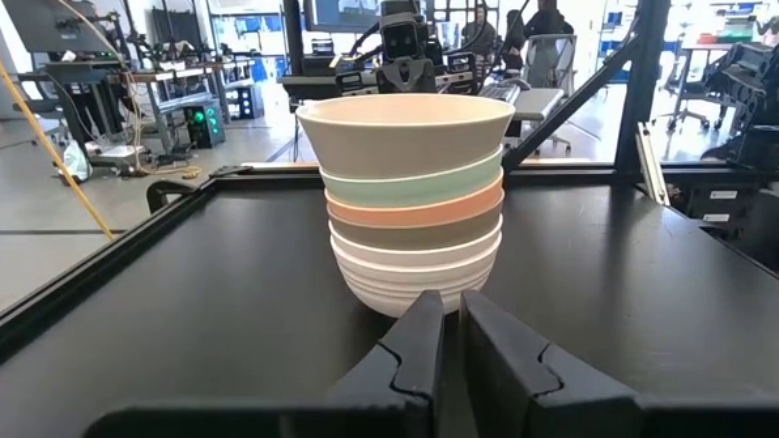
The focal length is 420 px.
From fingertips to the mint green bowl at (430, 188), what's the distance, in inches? Around 7.8 inches to the mint green bowl at (430, 188).
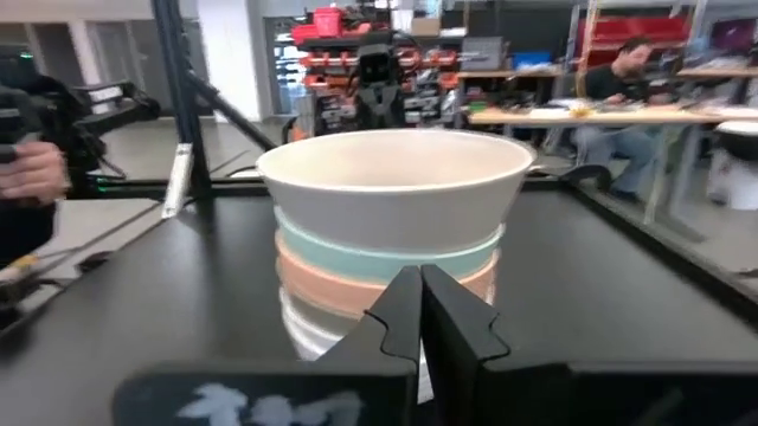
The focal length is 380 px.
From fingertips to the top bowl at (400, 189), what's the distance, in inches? Around 3.0 inches to the top bowl at (400, 189).
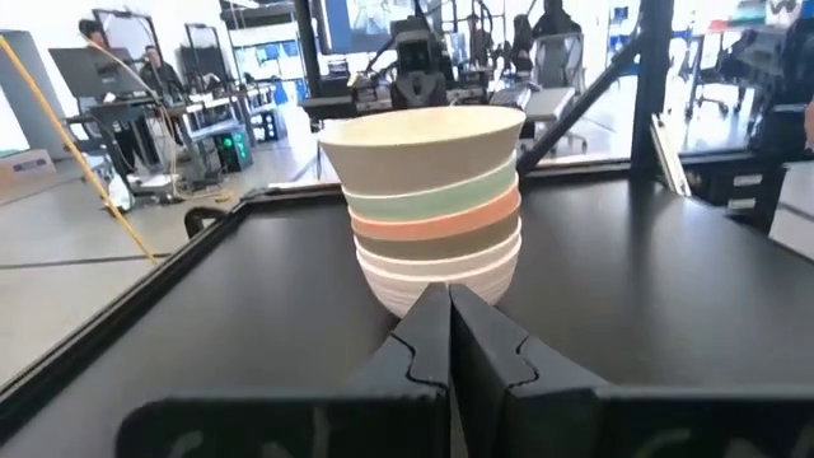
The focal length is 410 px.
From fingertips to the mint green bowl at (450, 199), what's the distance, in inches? Around 7.8 inches to the mint green bowl at (450, 199).
